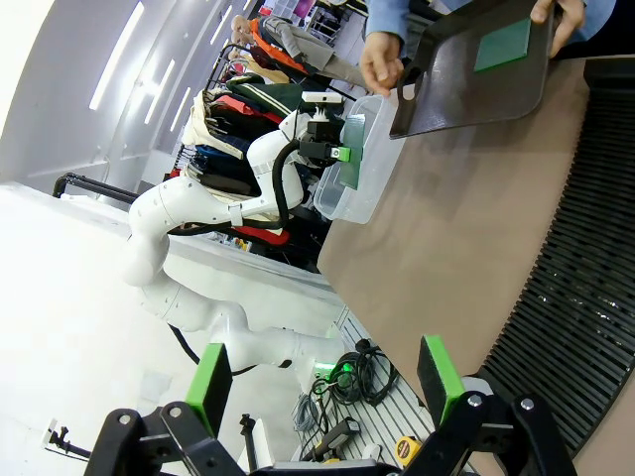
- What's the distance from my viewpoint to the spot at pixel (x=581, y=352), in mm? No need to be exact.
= 288
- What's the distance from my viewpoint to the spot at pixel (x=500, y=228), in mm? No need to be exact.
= 480
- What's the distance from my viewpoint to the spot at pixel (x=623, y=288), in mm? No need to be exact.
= 262
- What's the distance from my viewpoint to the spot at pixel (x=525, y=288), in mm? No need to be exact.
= 390
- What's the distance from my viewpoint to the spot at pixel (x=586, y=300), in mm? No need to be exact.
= 303
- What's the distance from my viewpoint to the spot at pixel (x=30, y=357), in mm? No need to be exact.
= 1713
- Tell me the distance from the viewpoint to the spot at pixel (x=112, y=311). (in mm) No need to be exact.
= 1843
